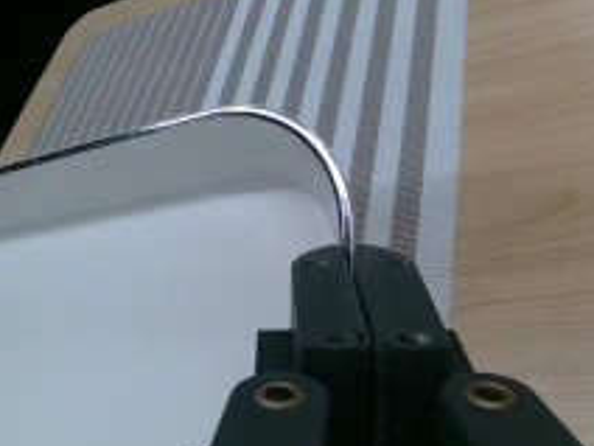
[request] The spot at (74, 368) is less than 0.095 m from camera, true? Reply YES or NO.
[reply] NO
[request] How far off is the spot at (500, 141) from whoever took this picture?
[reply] Approximately 0.245 m
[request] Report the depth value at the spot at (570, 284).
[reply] Approximately 0.199 m
